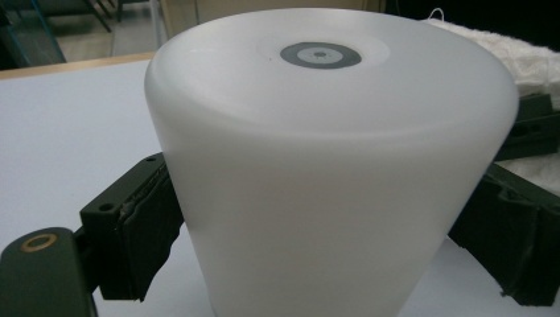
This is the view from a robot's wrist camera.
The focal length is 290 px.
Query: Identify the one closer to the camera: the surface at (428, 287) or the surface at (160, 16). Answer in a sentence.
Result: Measured from the camera, the closer of the surface at (428, 287) and the surface at (160, 16) is the surface at (428, 287).
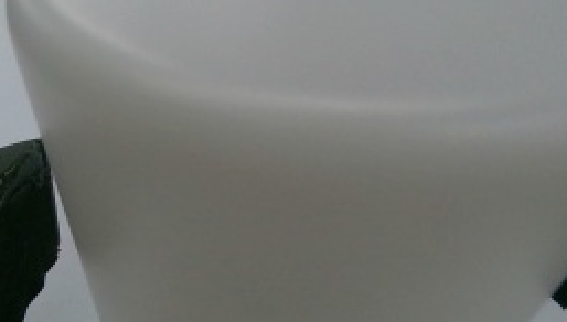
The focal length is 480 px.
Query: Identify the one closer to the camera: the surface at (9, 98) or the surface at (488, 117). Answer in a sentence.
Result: Measured from the camera, the closer of the surface at (9, 98) and the surface at (488, 117) is the surface at (488, 117).
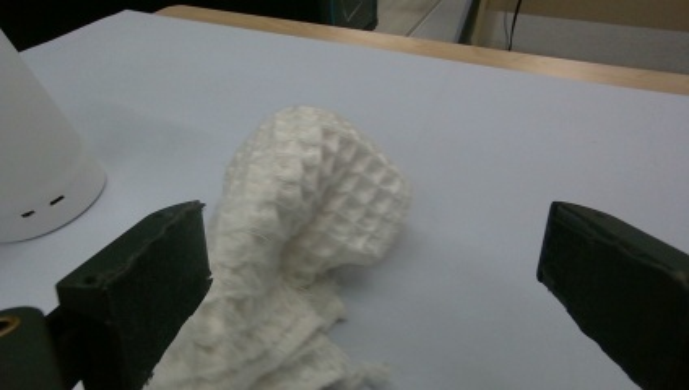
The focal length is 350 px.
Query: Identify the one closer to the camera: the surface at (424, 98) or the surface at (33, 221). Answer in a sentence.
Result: Measured from the camera, the closer of the surface at (424, 98) and the surface at (33, 221) is the surface at (33, 221).
